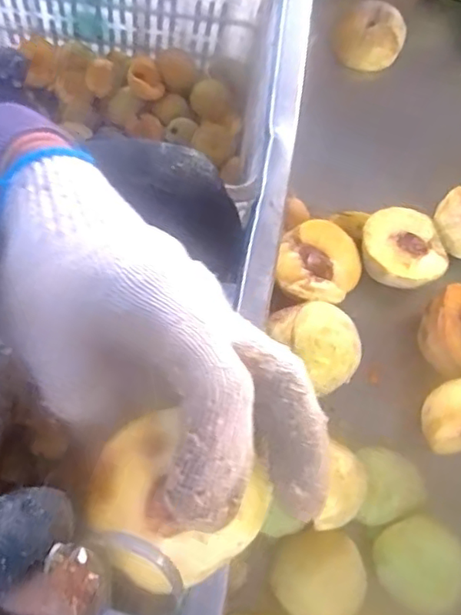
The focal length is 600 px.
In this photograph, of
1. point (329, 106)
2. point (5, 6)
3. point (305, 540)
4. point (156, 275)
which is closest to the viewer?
point (156, 275)

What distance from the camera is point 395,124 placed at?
1.912 feet

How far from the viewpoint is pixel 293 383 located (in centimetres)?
21.8

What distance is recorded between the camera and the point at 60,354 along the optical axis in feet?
0.669

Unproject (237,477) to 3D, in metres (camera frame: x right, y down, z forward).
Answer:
(0.001, 0.054, 0.197)

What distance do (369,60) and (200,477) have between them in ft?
1.505

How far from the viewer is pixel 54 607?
0.574ft

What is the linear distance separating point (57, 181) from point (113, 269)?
0.174ft

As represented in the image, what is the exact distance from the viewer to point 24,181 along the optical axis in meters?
0.234

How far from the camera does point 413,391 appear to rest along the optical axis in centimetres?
47.6

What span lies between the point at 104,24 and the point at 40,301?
2.520 ft

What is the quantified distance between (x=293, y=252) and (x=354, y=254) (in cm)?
4.7

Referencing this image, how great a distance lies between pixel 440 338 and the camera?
1.423 feet

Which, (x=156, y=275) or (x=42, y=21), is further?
(x=42, y=21)

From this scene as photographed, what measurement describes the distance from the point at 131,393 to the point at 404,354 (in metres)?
0.322

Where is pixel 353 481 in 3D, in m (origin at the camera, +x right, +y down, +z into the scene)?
(0.072, 0.105, 0.379)

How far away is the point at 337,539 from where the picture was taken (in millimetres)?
396

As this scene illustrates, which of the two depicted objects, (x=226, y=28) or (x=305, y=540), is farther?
(x=226, y=28)

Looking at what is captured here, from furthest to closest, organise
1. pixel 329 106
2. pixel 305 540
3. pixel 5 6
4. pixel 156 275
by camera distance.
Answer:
1. pixel 5 6
2. pixel 329 106
3. pixel 305 540
4. pixel 156 275

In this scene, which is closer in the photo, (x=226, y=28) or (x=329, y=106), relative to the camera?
(x=329, y=106)

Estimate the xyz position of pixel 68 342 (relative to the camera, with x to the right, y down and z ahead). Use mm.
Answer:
(-57, 12, 204)

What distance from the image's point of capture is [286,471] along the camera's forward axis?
21.4 cm

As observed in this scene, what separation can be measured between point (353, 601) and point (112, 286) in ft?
0.922
